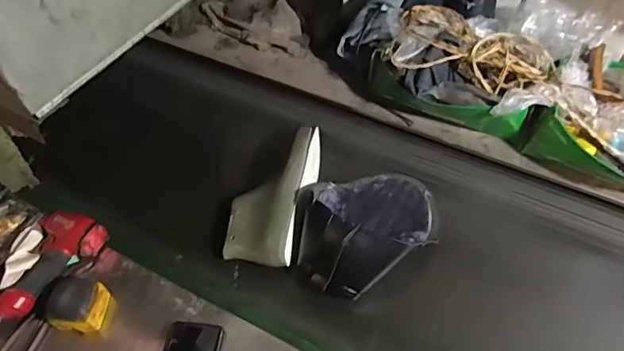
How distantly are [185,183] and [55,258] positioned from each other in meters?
0.303

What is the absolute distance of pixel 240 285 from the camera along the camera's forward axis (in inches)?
29.31

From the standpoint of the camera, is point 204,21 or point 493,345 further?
point 204,21

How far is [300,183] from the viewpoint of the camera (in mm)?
766

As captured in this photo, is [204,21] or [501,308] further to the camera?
[204,21]

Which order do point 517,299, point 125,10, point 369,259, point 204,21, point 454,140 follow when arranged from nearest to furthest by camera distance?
point 125,10 → point 369,259 → point 517,299 → point 454,140 → point 204,21

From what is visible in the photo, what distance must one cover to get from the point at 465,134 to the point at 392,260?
346 mm

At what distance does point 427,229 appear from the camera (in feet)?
2.554

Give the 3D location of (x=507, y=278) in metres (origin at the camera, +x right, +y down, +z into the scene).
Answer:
(0.338, 0.178, 0.812)

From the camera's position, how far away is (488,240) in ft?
3.006

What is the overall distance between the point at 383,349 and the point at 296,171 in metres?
0.304

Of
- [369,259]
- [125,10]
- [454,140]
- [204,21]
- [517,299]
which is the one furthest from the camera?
[204,21]

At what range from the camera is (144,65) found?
35.19 inches

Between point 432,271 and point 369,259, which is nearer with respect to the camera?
point 369,259

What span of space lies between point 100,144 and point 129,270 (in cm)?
28.5

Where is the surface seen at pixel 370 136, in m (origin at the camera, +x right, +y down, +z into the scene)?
(0.115, -0.076, 0.929)

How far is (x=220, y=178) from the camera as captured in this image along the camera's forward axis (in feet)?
3.221

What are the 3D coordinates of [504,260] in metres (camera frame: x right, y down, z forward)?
(0.359, 0.159, 0.876)

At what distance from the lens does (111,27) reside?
0.456 m

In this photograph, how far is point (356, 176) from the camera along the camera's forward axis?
900mm

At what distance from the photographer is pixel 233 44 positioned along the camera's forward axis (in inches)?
44.33

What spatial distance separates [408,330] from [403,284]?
0.078m

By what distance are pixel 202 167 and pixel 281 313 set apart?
0.384 metres
